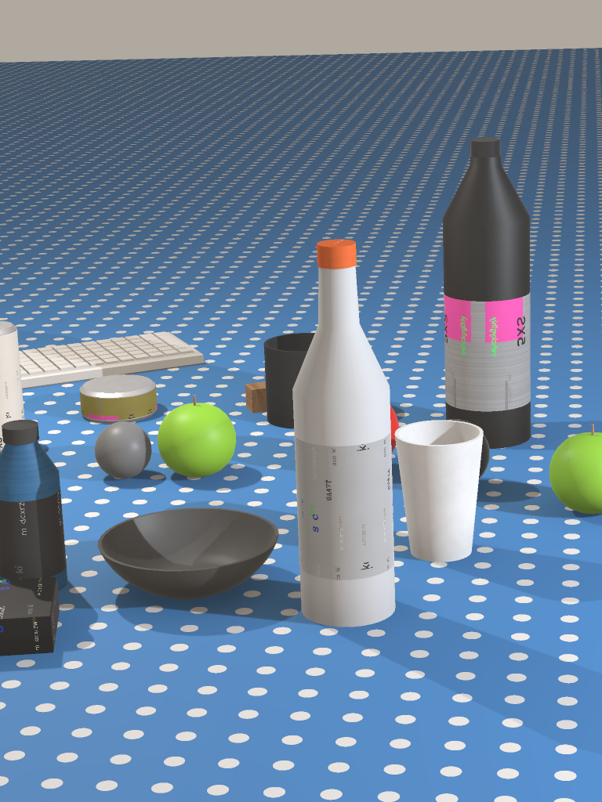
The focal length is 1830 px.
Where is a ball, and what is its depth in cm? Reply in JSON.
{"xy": [123, 449], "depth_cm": 179.4}
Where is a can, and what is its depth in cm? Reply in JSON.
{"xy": [118, 399], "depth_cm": 200.0}
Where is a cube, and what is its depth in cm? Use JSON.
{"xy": [255, 397], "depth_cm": 202.7}
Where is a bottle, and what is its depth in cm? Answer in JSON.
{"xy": [487, 301], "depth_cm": 183.0}
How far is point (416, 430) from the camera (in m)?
1.597
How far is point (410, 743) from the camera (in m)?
1.247
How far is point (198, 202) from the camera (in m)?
3.371
